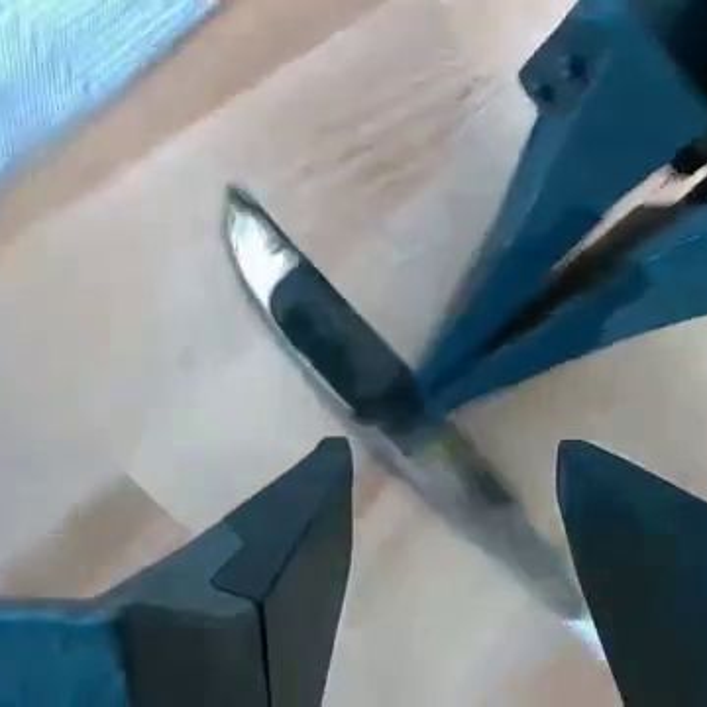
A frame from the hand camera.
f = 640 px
**Question:** Is the knife at a distance of less than 1 inch from the tips of the gripper fingers?
**Answer:** no

